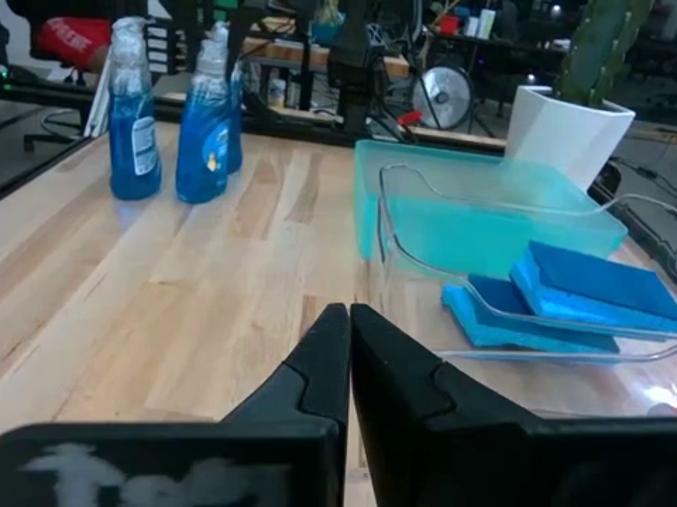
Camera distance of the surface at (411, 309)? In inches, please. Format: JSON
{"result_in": 15.6}
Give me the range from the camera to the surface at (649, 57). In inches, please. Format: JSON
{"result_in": 145.6}
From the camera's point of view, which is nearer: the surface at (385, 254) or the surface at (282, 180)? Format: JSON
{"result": "surface at (385, 254)"}
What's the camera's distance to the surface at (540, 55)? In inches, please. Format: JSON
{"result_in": 130.9}
